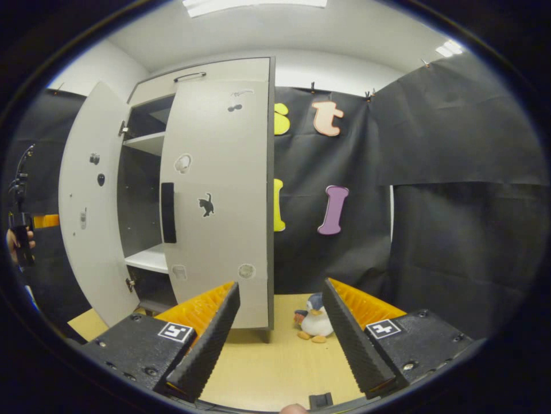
shallower of point <140, 144> and point <425, 188>: point <140, 144>
camera-to-point <205, 271> distance (centimeters): 43
point <283, 98> camera range (centimeters): 97
